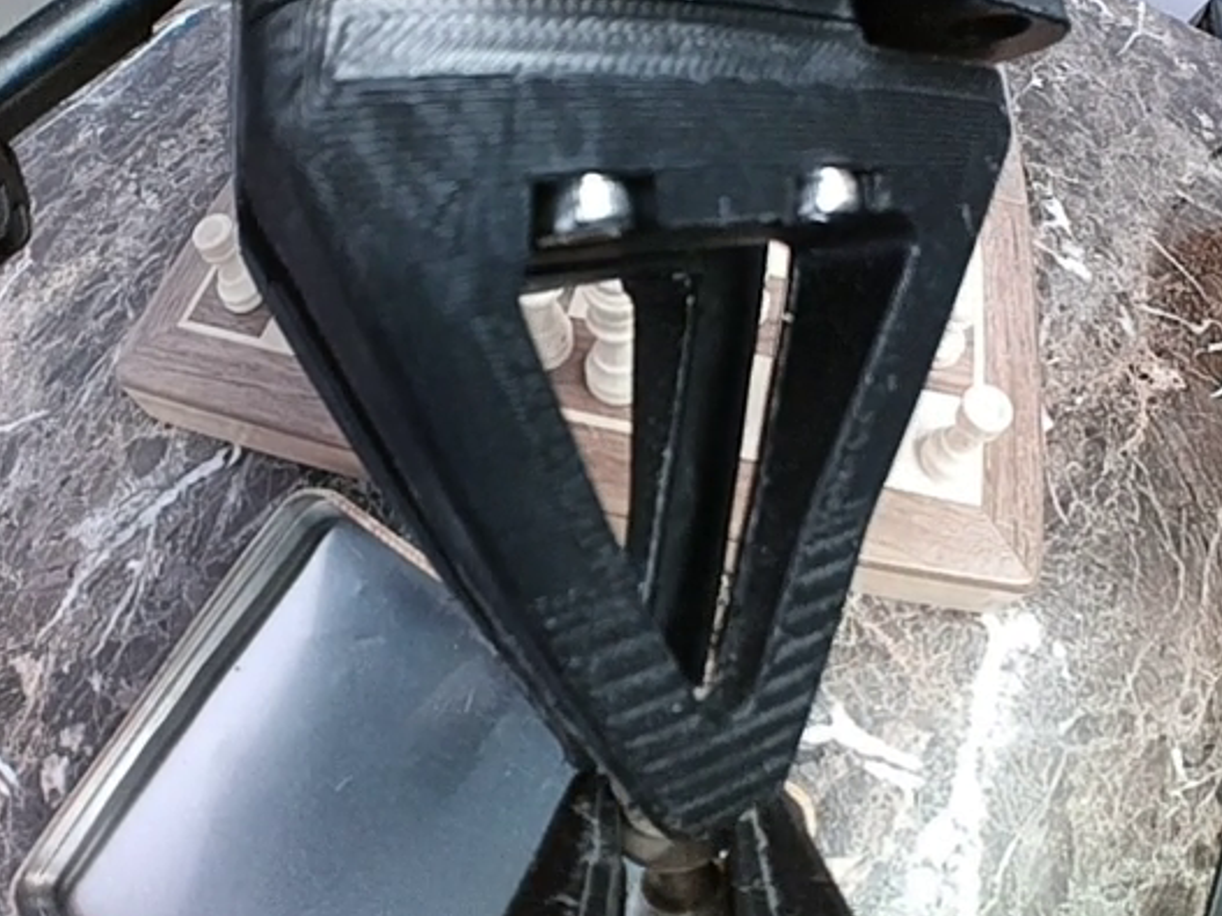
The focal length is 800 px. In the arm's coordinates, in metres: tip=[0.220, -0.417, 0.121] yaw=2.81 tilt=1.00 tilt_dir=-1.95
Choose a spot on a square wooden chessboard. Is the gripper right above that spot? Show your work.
Square wooden chessboard: at (958, 543)
Where the gripper would land: (676, 800)
Error right in the picture ≈ 0.082 m
Error up in the picture ≈ 0.066 m
Picture right, in the arm's axes = (cos(yaw), sin(yaw)) = (cos(2.81), sin(2.81)) = (-0.946, 0.326)
Picture up, in the arm's axes = (-sin(yaw), cos(yaw)) = (-0.326, -0.946)
Move = error right × picture right + error up × picture up = 0.082 × (-0.946, 0.326) + 0.066 × (-0.326, -0.946) = (-0.099, -0.036) m
Target = tip + move = (0.220, -0.417) + (-0.099, -0.036) = (0.121, -0.453) m
Distance to move = √((-0.099)² + (-0.036)²) = 0.105 m
Lined up (within 0.02 m)? 0.105 ≥ 0.02, so no
